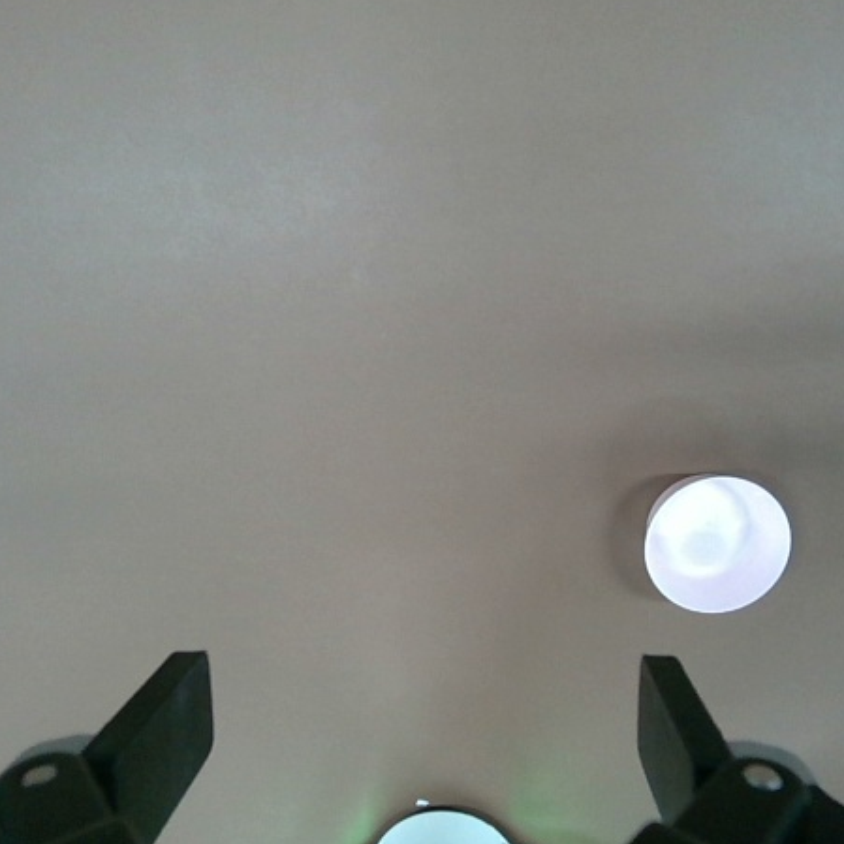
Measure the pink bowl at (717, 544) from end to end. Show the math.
Actual span ≈ 12.2 cm
Edges: (643, 545), (792, 545)
Span in the image = 792 - 643 = 149 px
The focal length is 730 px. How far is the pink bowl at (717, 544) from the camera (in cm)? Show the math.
Distance = focal length × actual span / span in the image = 730 × 12.2 / 149 = 59.8 cm
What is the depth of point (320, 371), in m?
0.60
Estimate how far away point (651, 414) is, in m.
0.61
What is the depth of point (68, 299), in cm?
59.5
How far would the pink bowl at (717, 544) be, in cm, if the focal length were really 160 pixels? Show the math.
Distance = focal length × actual span / span in the image = 160 × 12.2 / 149 = 13.1 cm
